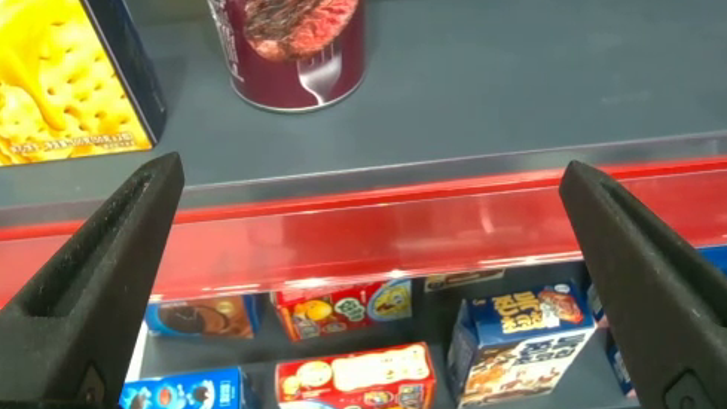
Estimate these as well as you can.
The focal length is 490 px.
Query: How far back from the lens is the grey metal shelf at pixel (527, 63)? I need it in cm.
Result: 23.6
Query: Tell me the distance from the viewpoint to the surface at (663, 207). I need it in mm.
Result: 205
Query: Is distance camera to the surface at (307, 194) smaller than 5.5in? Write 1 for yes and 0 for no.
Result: 0
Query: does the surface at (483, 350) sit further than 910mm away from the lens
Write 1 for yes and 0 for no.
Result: 0
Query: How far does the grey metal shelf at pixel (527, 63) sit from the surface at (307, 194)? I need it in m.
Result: 0.127
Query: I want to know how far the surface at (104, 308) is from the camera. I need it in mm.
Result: 81
